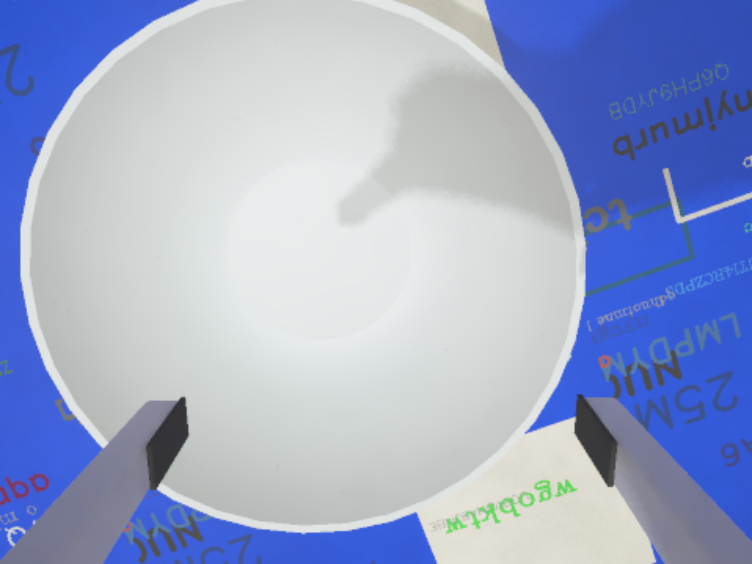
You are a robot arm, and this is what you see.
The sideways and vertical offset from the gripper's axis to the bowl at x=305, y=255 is 3.1 cm left and 0.3 cm up.
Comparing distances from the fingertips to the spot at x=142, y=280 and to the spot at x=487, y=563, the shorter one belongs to the spot at x=142, y=280.
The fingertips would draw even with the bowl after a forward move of 12.6 cm.
